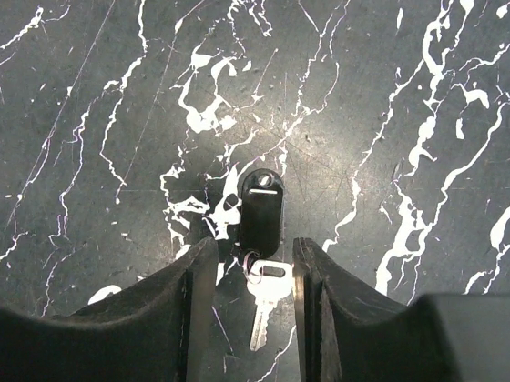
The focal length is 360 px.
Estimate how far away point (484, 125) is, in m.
0.201
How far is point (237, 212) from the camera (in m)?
0.192
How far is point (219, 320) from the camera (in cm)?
19.7
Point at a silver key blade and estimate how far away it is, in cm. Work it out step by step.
Location: (264, 308)
Edges: (256, 350), (266, 303)
Apparent size = √((266 − 256)² + (350 − 303)²) = 48 px
Actual size ≈ 2.8 cm
Distance = focal length × actual size / apparent size = 360 × 2.8 / 48 = 21.0 cm
